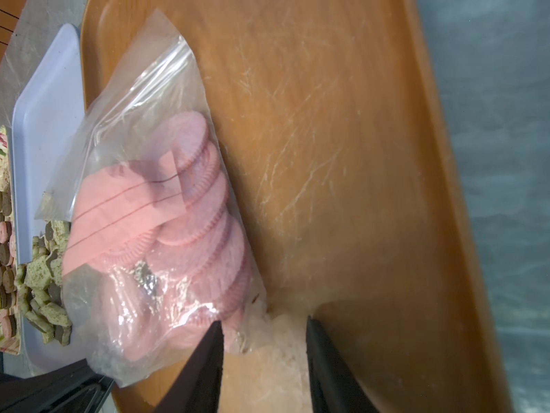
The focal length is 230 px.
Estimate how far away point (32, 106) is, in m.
0.301
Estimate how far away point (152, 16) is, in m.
0.158
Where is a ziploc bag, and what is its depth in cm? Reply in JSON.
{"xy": [159, 267], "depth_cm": 10.2}
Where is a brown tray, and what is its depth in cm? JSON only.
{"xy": [321, 95], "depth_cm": 9.5}
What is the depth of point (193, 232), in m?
0.100
